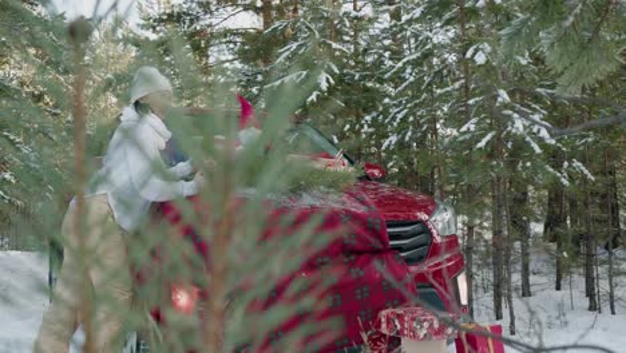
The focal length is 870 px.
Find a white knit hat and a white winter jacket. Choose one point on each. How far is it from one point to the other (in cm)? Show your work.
White knit hat: pixel (149, 83), depth ≈ 452.6 cm
White winter jacket: pixel (139, 170), depth ≈ 450.1 cm
Gap in the image plane ≈ 45.4 cm
Depth gap = 452.6 - 450.1 = 2.5 cm
Straight-line distance = sqrt(gap in the image plane^2 + depth gap^2) = sqrt(45.4^2 + 2.5^2) = 45.5 cm
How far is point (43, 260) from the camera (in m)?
4.431
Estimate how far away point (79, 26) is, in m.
4.313
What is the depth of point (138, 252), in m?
4.612
